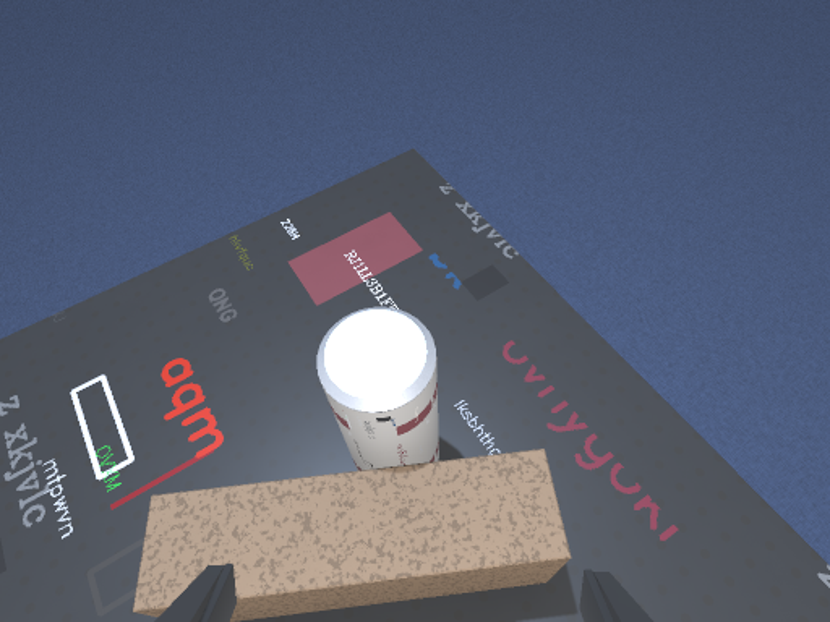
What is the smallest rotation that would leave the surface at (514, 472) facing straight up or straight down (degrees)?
Approx. 0 deg
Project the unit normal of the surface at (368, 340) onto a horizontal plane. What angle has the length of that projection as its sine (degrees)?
Approx. 0 deg
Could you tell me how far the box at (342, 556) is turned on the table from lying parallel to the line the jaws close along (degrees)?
Approx. 7 deg
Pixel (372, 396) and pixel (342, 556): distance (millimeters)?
Approx. 79mm
